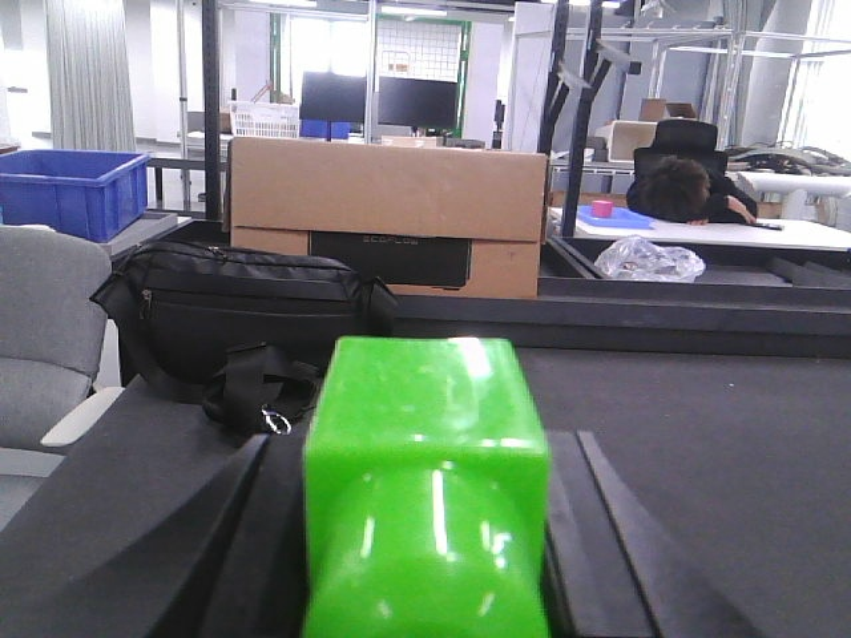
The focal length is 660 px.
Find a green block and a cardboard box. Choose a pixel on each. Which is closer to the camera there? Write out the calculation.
Green block: pixel (426, 453), depth ≈ 8.2 cm
Cardboard box: pixel (387, 214), depth ≈ 93.3 cm
Depths: 8.2 < 93.3
Closer to the camera: green block
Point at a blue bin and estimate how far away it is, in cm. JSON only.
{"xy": [67, 193], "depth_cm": 135.9}
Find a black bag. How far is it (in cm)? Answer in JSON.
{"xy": [241, 313], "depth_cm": 78.5}
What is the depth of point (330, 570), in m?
0.08
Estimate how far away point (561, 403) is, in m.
0.81
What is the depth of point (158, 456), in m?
0.65
